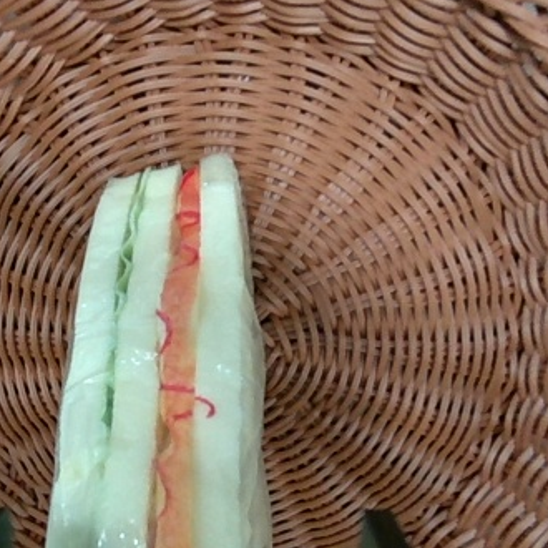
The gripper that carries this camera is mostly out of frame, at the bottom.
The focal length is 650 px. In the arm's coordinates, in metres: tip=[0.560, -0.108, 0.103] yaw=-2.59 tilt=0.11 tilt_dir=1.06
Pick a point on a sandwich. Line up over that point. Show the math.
Sandwich: at (153, 442)
Going straight down, the gripper lands at: (190, 523)
Error right in the picture ≈ -0.010 m
Error up in the picture ≈ 0.019 m
Picture right, in the arm's axes = (cos(yaw), sin(yaw)) = (cos(-2.59), sin(-2.59)) = (-0.852, -0.524)
Picture up, in the arm's axes = (-sin(yaw), cos(yaw)) = (0.524, -0.852)
Move = error right * picture right + error up * picture up = -0.010 * (-0.852, -0.524) + 0.019 * (0.524, -0.852) = (0.018, -0.011) m
Target = tip + move = (0.560, -0.108) + (0.018, -0.011) = (0.578, -0.119) m
Distance to move = sqrt(0.018^2 + (-0.011)^2) = 0.021 m
Lined up to begin with (within 0.02 m)? 0.021 >= 0.02, so no
